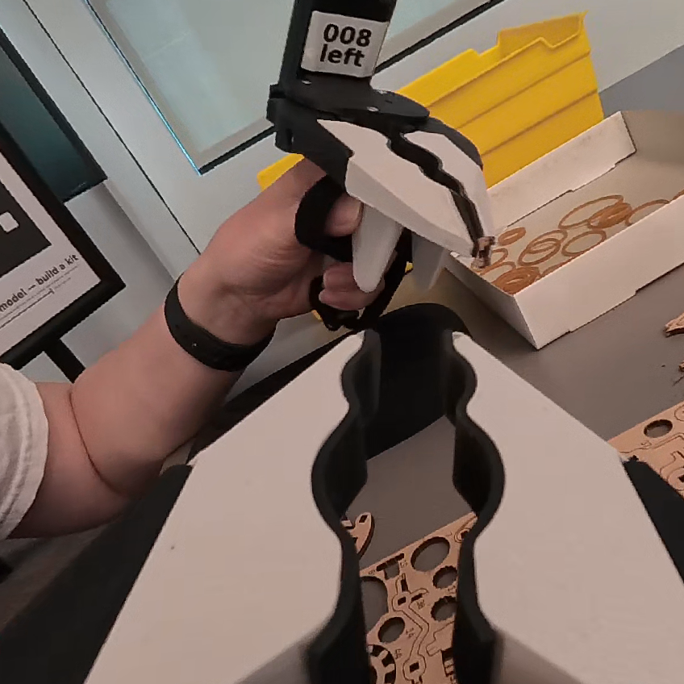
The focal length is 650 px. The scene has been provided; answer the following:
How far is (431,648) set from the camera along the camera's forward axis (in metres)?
0.20

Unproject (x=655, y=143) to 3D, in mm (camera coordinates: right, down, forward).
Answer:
(222, -137, 440)

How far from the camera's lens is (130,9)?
2710 millimetres

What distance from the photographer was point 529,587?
2.82 inches

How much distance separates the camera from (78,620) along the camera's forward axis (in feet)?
0.24

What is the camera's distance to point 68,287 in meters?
0.90

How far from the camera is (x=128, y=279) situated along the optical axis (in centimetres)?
275.8

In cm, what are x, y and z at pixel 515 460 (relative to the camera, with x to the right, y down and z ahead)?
(2.6, 1.8, 9.2)

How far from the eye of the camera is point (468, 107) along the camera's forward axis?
47.0 centimetres

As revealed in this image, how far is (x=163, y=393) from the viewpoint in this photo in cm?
43.0

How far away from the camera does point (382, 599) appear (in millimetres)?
232

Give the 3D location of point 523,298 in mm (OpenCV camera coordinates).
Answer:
(90, -20, 307)
